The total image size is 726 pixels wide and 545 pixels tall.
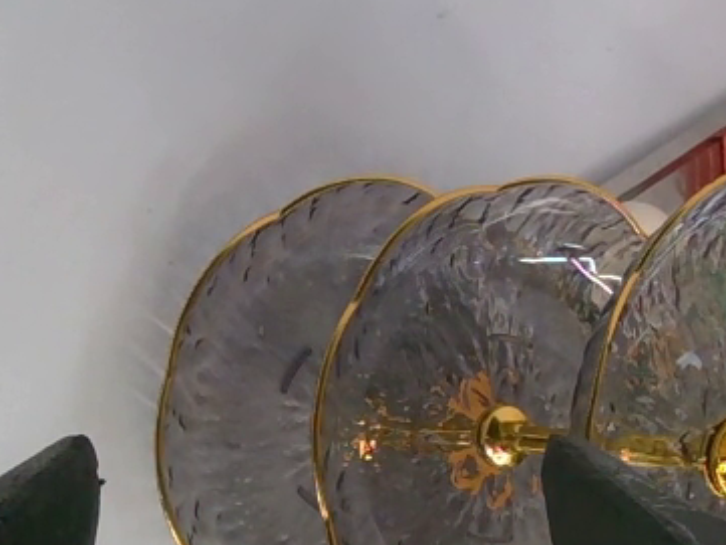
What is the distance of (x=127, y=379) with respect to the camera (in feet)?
1.269

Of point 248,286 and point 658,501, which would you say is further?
point 248,286

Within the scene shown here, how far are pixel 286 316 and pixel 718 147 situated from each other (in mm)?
331

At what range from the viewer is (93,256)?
387 millimetres

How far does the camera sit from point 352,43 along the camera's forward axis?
0.466 metres

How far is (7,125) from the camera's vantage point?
377 millimetres

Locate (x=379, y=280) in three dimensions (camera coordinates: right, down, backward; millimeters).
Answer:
(5, 3, -282)

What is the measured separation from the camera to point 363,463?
276 mm

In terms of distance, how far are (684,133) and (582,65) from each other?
0.087 metres

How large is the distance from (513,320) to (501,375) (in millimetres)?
18

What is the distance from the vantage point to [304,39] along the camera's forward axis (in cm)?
45.2

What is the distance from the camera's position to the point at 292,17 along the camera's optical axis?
45.0 cm

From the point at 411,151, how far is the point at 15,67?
0.203 metres

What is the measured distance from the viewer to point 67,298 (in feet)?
1.242

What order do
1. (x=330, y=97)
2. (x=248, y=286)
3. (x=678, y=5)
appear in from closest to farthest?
(x=248, y=286) → (x=330, y=97) → (x=678, y=5)

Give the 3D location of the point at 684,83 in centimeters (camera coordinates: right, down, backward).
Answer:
(20.9, -12.2, -58.2)

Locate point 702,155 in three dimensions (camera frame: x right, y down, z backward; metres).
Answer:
(0.219, -0.074, -0.576)

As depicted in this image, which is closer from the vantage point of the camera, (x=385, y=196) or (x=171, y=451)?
(x=171, y=451)

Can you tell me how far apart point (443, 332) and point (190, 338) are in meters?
0.154

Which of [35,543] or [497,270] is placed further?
[497,270]

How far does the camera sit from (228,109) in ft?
1.400

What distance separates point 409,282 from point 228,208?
0.164 m

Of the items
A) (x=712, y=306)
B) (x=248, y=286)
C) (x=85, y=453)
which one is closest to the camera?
(x=85, y=453)
